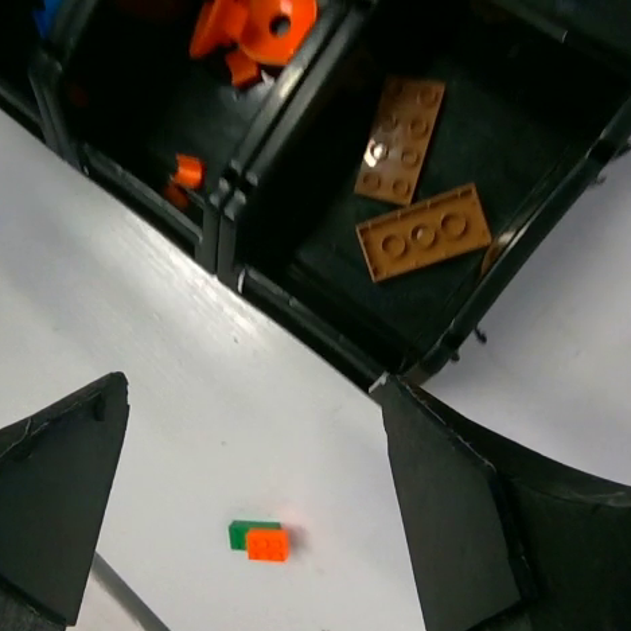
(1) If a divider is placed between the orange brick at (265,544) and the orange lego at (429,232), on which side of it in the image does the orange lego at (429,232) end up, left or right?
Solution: right
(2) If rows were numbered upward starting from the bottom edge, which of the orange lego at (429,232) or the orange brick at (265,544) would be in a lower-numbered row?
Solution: the orange brick
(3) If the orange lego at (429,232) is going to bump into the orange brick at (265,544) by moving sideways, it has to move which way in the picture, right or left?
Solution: left
